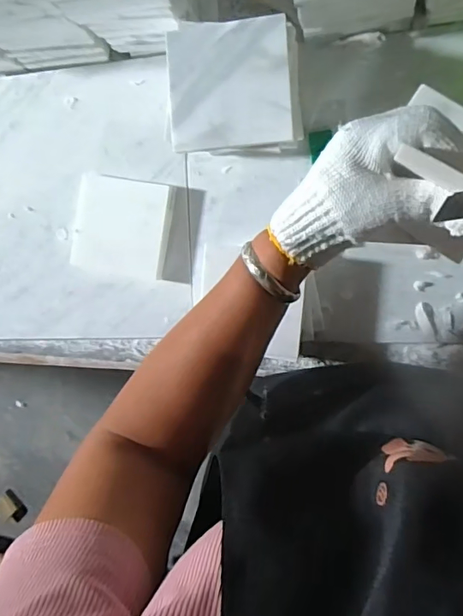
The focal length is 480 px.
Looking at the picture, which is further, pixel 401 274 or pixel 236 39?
pixel 401 274

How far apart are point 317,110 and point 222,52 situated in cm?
13.1

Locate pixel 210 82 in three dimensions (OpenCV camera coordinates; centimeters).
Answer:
(-1.7, -18.5, 37.2)

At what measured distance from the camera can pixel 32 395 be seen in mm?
1567

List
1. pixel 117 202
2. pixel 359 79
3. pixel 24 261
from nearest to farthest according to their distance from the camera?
pixel 359 79 < pixel 117 202 < pixel 24 261

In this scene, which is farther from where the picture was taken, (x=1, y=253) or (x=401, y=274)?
(x=1, y=253)

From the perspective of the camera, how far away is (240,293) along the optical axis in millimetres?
341

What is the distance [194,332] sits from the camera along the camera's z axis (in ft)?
1.16

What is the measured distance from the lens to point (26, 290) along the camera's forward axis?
578 mm

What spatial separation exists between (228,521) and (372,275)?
296 millimetres

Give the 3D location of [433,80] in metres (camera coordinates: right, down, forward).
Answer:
(0.192, -0.217, 0.426)

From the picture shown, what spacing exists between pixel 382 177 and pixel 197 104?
0.567 feet

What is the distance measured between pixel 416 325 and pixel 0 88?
531 mm

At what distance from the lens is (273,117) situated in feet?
1.20

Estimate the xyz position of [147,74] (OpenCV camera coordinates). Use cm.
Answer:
(-9.2, -25.7, 50.0)

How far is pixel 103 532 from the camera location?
0.28m

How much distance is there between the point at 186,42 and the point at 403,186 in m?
0.22

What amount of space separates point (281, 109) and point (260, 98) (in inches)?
0.74

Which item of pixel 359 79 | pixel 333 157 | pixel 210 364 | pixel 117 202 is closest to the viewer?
pixel 333 157

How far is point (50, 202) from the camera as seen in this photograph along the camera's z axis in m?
0.56

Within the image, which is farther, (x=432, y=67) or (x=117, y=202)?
(x=117, y=202)

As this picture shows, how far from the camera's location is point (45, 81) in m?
0.53

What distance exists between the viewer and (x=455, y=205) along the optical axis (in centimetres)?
25.3
